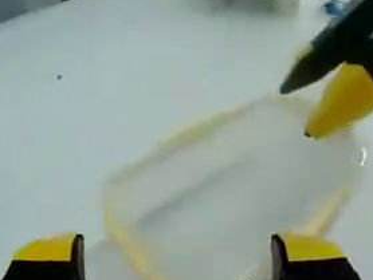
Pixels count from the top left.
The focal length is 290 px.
### Depth estimate for pixel (319, 133), please. Round it. Answer in a sentence.
Looking through the camera, pixel (319, 133) is about 6in away.

### Camera-to-pixel (121, 181) range? Round it. Answer in a sentence.
The distance from the camera to pixel (121, 181) comes out to 10in.

### Would pixel (267, 272) be more than 3in from the camera in this shot? Write 1 for yes and 0 for no.
1

### From where this photo was taken, how far away is pixel (297, 213)? Round it. Answer in a sentence.
In this image, the depth of pixel (297, 213) is roughly 9in.

